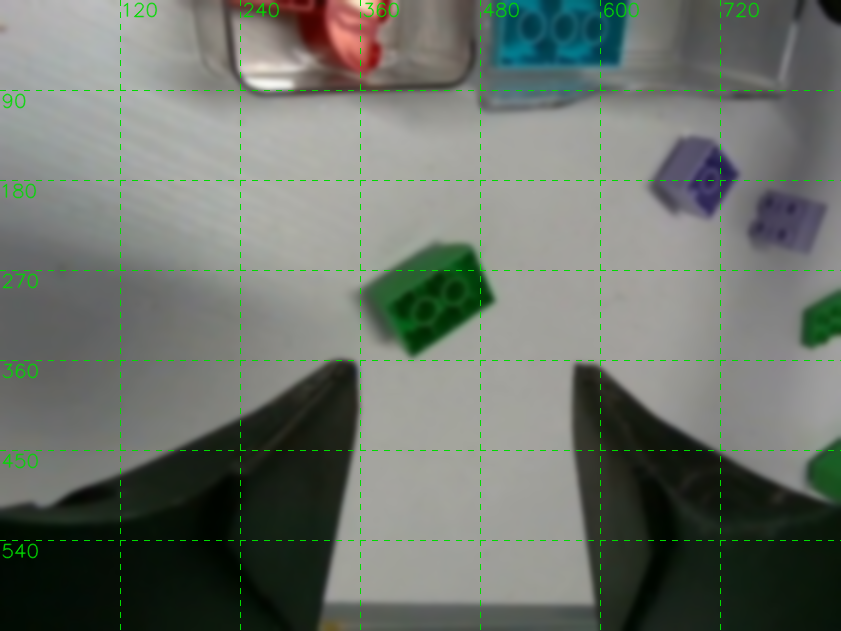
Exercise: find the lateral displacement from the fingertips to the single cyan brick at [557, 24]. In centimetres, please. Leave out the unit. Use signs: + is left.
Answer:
-3.4
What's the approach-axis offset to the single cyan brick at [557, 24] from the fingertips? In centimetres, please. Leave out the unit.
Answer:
18.4
